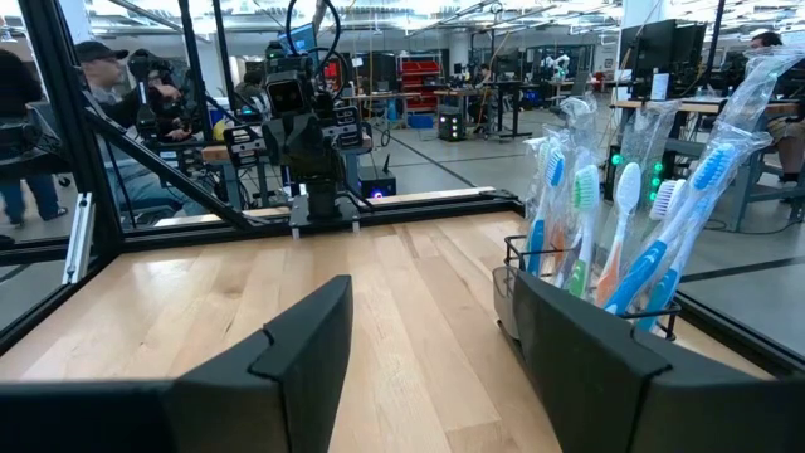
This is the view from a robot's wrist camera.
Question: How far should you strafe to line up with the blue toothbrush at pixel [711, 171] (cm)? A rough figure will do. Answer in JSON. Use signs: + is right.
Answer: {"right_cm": 17}

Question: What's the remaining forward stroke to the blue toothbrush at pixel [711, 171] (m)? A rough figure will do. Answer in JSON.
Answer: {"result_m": 0.14}

